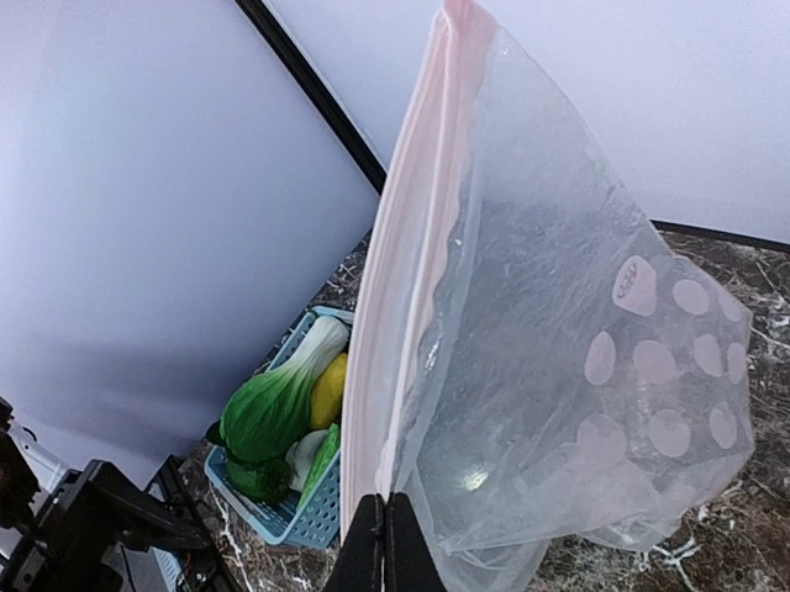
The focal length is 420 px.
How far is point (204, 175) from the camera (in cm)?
67.7
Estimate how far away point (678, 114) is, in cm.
37.0
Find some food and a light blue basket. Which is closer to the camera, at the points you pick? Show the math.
Food: at (327, 391), depth ≈ 54.0 cm
Light blue basket: at (311, 524), depth ≈ 41.7 cm
Compare the depths: 41.7 < 54.0
Closer to the camera: light blue basket
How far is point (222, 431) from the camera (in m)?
0.446
